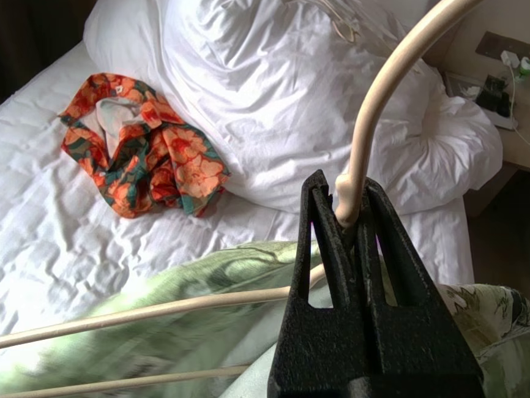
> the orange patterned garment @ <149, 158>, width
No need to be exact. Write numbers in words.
Twenty-three centimetres.
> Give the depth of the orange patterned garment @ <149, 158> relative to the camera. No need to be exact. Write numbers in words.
Seventy-seven centimetres.
